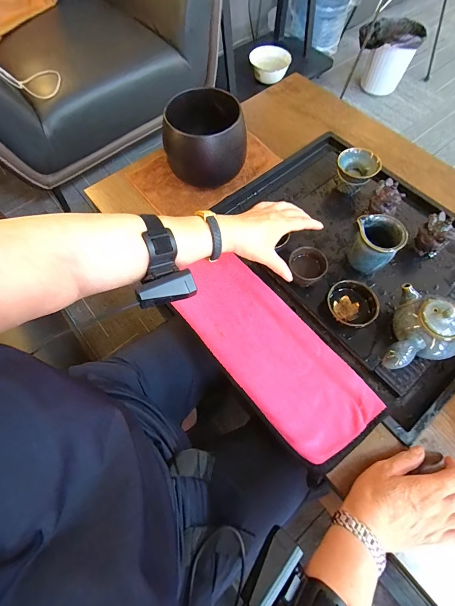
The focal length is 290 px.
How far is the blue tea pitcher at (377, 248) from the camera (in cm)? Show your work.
Opposite edges: (350, 244), (406, 244)
True size ~ 9.0 cm
Apparent size = 406 - 350 = 56 px
Distance = focal length * true size / apparent size = 290 * 9.0 / 56 = 46.6 cm
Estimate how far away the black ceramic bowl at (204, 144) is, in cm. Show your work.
Opposite edges: (204, 87), (204, 188)
True size ~ 18.2 cm
Apparent size = 188 - 87 = 101 px
Distance = focal length * true size / apparent size = 290 * 18.2 / 101 = 52.3 cm
